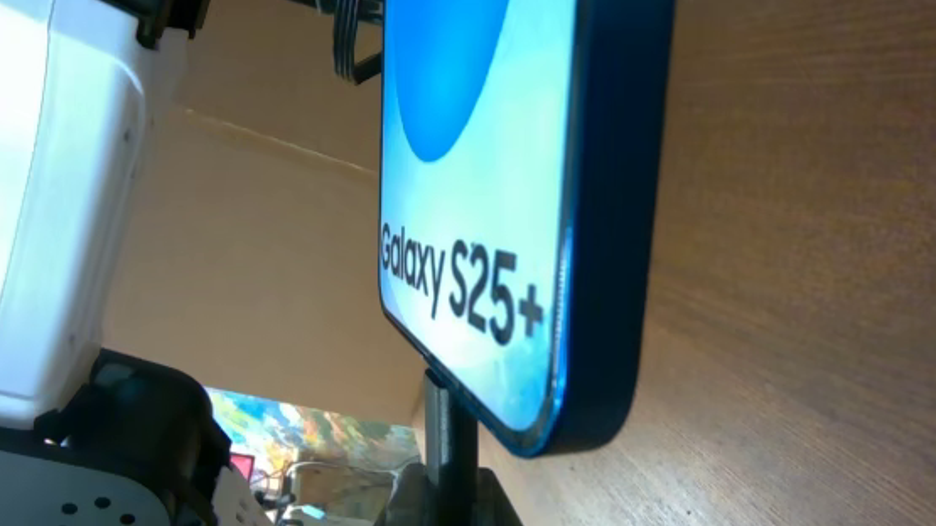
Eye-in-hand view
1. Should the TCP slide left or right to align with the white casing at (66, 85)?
left
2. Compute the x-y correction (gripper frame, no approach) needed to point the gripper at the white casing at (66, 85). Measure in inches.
left 5.5 in and up 2.3 in
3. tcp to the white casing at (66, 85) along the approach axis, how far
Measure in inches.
5.1 in
